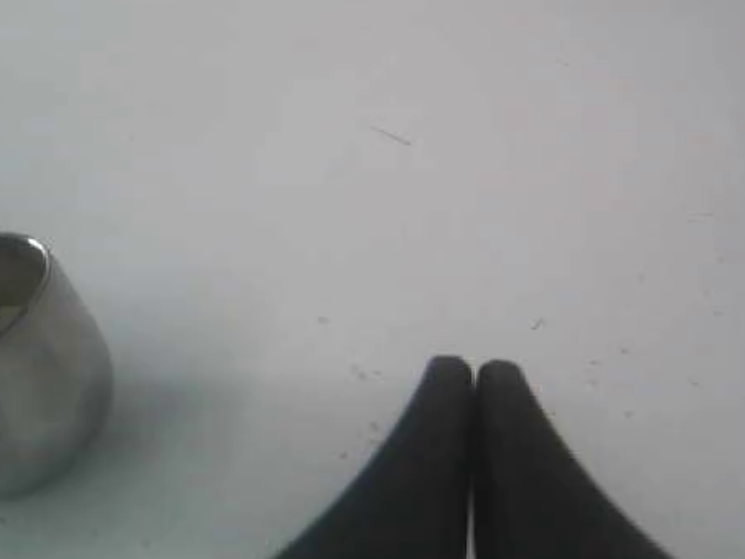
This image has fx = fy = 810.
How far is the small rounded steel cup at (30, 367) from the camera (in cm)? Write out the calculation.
Physical size ≈ 9.5 cm
Opposite edges: (30, 238), (30, 490)
Size in pixels = 490 - 238 = 252 px
Distance from the camera = focal length * physical size / size in pixels = 810 * 9.5 / 252 = 30.5 cm
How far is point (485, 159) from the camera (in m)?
0.471
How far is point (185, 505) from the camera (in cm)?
29.8
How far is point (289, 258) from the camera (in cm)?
41.1
